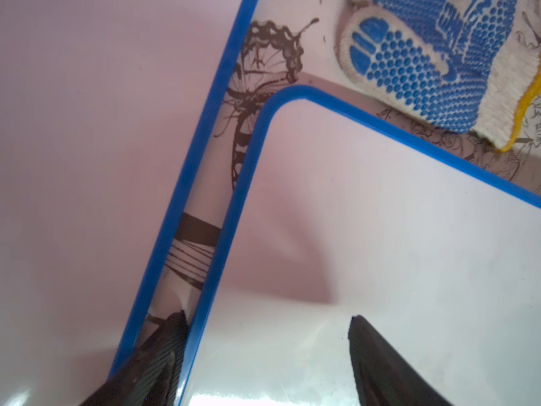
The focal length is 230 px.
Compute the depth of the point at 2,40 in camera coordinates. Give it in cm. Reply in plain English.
The point at 2,40 is at a depth of 6.4 cm.
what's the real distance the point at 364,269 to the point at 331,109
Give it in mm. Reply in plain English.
Measured in 3D, the distance from the point at 364,269 to the point at 331,109 is 74 mm.
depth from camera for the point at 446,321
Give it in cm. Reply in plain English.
From the viewpoint of this photo, the point at 446,321 is 12.7 cm away.
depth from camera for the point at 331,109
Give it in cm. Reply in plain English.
The camera sees the point at 331,109 at a depth of 10.1 cm.
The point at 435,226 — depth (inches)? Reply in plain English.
The point at 435,226 appears at a camera distance of 4.8 in.
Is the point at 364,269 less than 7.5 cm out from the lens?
nope
